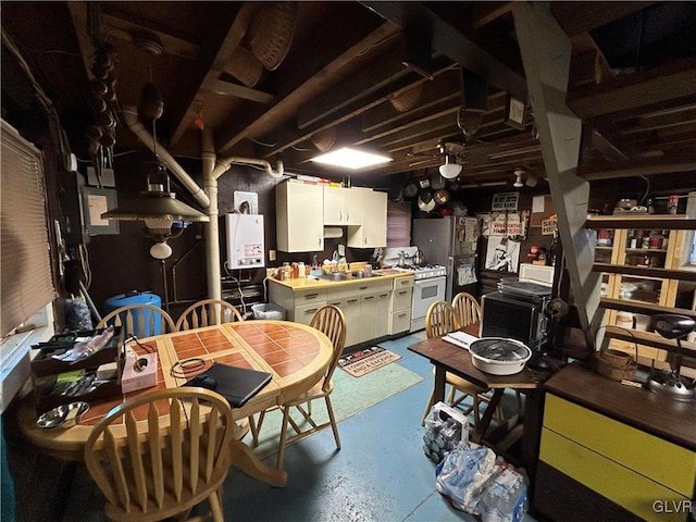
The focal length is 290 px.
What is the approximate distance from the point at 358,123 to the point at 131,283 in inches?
100

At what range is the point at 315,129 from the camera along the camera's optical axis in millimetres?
2070

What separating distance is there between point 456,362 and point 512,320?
0.53m

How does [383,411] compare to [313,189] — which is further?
[313,189]

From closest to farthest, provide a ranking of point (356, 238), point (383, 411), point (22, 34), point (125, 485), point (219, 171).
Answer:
1. point (125, 485)
2. point (22, 34)
3. point (383, 411)
4. point (219, 171)
5. point (356, 238)

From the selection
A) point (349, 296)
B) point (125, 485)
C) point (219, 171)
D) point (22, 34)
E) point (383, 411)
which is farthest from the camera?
point (349, 296)

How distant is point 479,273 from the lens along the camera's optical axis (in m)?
5.05

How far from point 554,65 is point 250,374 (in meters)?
1.79

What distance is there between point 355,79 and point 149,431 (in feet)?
5.97

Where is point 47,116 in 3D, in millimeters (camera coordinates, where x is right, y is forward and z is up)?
(-1840, 1788, 882)

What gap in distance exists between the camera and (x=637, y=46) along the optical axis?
52.6 inches

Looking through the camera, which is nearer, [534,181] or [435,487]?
[435,487]

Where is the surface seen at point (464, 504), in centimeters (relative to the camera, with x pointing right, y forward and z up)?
(61, 153, -127)

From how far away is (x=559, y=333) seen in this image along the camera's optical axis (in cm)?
178

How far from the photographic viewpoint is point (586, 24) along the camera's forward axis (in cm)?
100

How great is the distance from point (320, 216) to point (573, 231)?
267 centimetres

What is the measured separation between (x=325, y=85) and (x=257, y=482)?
7.81ft

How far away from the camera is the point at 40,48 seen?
1.43m

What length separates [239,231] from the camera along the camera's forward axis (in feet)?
10.1

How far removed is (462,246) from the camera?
4.51 m

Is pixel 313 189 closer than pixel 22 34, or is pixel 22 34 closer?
pixel 22 34

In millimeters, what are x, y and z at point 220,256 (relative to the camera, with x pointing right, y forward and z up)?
(-1390, 3178, 53)

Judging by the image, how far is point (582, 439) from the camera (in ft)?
4.48
